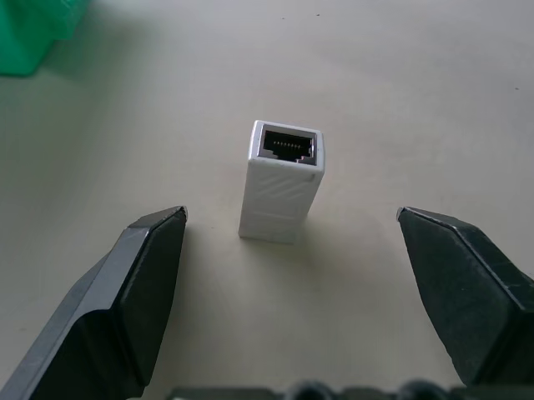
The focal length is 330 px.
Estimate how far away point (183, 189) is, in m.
0.12
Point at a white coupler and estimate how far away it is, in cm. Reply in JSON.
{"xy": [283, 178], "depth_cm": 8.7}
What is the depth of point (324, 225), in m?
0.11
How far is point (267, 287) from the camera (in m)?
0.10
